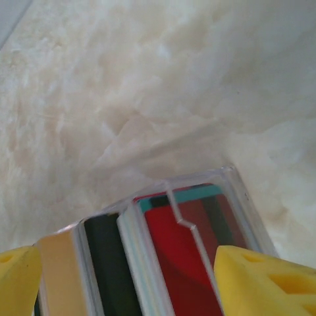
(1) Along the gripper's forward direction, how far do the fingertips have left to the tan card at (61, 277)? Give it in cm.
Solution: 3.6 centimeters
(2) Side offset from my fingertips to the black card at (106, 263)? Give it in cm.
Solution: Left by 1.1 centimeters
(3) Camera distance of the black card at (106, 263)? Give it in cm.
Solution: 14.0 centimeters
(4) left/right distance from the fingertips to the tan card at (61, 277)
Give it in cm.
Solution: Left by 3.8 centimeters
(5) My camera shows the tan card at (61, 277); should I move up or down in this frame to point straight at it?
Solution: Down
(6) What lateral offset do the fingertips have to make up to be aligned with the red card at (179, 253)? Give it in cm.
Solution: Right by 2.5 centimeters
